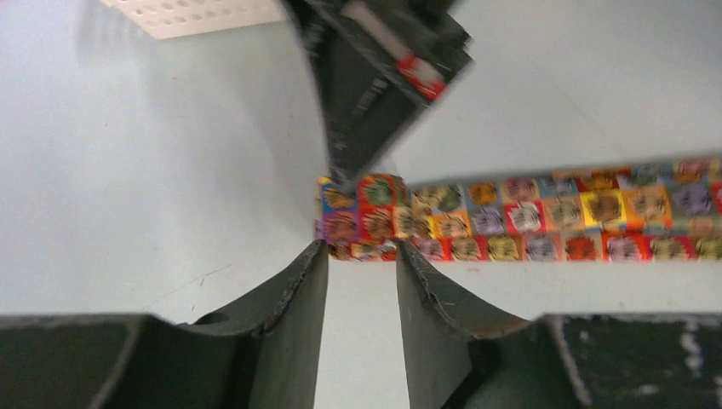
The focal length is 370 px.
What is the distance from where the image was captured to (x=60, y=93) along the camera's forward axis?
0.354m

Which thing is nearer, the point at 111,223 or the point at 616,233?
the point at 616,233

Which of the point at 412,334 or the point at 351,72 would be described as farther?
the point at 351,72

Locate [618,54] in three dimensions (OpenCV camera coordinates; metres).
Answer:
(0.177, -0.104, 0.251)

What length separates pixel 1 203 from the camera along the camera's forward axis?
1.093ft

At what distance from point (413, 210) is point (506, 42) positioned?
0.148 meters

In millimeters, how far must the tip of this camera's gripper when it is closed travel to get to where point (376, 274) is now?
103

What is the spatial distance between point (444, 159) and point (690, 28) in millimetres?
187

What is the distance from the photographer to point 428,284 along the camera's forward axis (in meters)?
0.097

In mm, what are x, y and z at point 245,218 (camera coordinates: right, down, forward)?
(-90, 10, 278)

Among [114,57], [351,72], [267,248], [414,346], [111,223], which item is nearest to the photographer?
[414,346]

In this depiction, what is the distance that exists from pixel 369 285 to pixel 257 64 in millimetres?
210

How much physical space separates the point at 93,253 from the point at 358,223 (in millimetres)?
236

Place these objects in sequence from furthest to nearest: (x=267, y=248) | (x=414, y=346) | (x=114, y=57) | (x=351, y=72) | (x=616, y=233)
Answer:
(x=114, y=57) > (x=267, y=248) > (x=616, y=233) > (x=351, y=72) > (x=414, y=346)

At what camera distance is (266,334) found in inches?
2.50

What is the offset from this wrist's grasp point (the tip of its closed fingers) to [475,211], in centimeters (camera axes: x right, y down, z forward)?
(7.4, -1.4, 8.3)

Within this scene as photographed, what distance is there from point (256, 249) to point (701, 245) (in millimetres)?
279

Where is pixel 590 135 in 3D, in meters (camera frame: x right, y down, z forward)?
(0.151, -0.047, 0.242)

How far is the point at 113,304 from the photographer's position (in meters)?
0.283

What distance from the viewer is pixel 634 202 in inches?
8.47

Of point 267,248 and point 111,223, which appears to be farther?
point 111,223

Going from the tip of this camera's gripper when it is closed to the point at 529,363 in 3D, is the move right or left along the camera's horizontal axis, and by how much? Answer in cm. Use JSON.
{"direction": "right", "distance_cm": 2.0}

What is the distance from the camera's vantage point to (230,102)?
12.17 inches

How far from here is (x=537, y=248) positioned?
22.5 cm

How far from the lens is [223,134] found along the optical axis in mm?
302

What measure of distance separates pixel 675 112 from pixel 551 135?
0.251 feet

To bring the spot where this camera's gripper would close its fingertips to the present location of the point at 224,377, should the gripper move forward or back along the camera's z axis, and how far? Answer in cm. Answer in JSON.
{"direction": "back", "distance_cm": 9.7}
